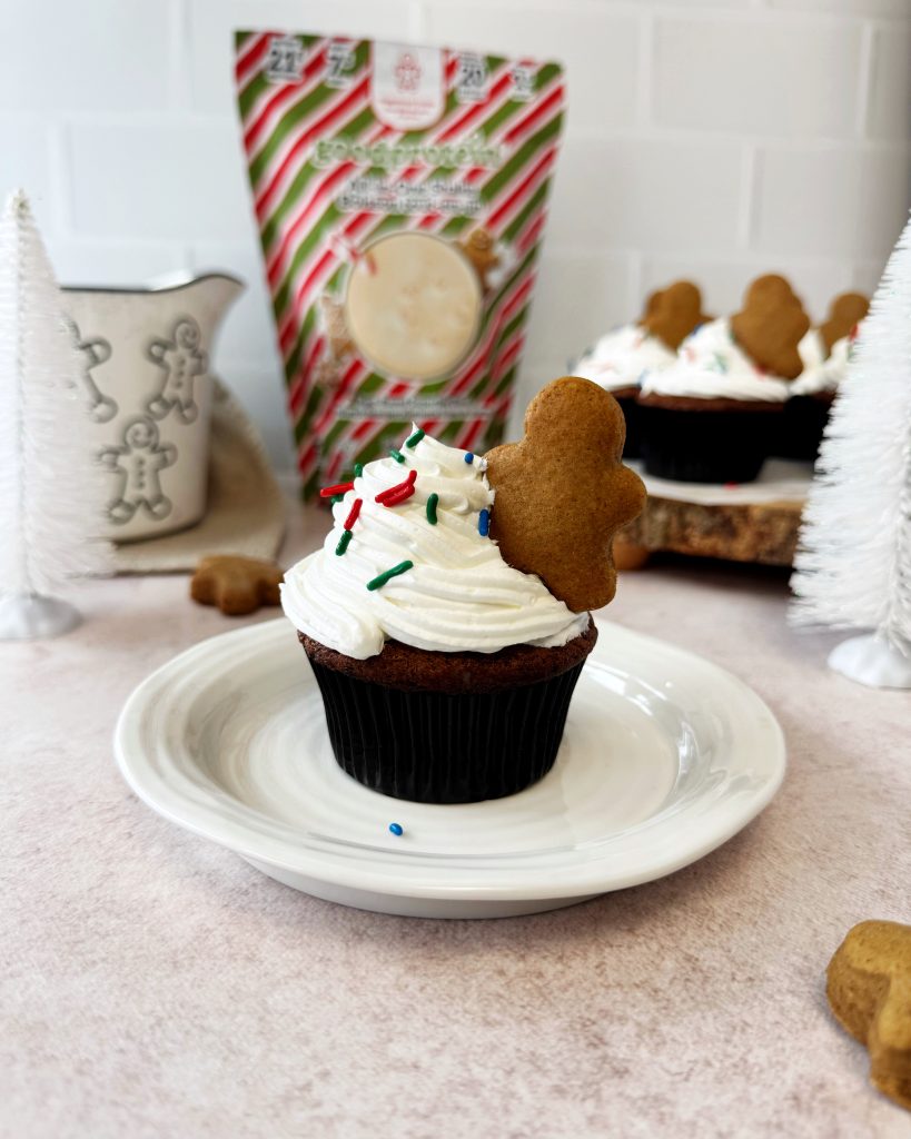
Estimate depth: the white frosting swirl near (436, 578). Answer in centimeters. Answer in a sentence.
Relative to the camera, the white frosting swirl near (436, 578) sits at a depth of 41.7cm.
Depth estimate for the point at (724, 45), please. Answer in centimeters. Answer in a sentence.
From where the picture was taken, the point at (724, 45) is about 74.8cm away.
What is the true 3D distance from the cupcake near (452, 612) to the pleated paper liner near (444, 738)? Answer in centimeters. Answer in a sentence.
The direct distance between the cupcake near (452, 612) and the pleated paper liner near (444, 738) works out to 3.5cm.
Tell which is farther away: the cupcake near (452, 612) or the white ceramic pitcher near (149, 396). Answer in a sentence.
Measured from the camera, the farther of the cupcake near (452, 612) and the white ceramic pitcher near (149, 396) is the white ceramic pitcher.
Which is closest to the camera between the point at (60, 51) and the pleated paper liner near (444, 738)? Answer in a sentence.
The point at (60, 51) and the pleated paper liner near (444, 738) differ in depth, and the closer of them is the pleated paper liner near (444, 738).
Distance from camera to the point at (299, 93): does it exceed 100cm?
No
